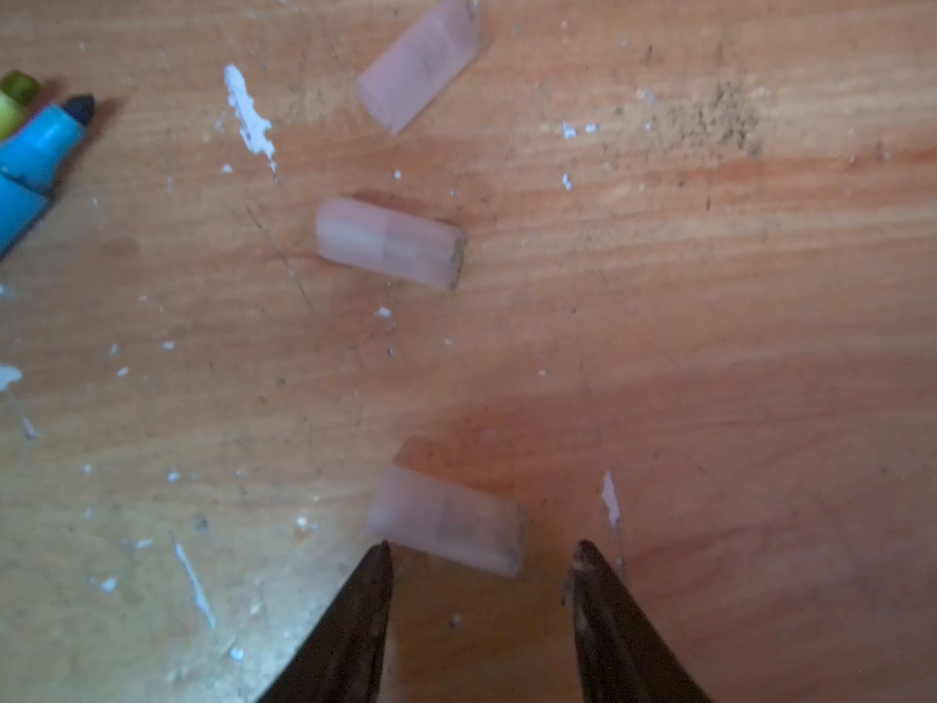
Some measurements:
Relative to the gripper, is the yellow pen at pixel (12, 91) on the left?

Yes.

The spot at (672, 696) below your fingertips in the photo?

Yes.

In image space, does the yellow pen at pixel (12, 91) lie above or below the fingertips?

In the frame, the yellow pen at pixel (12, 91) is above the fingertips.

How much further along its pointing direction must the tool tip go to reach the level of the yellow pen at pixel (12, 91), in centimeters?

Close to 5.6 centimeters.

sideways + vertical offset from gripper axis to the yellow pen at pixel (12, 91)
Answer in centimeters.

It's 11.8 centimeters left and 9.4 centimeters up in the gripper's frame.

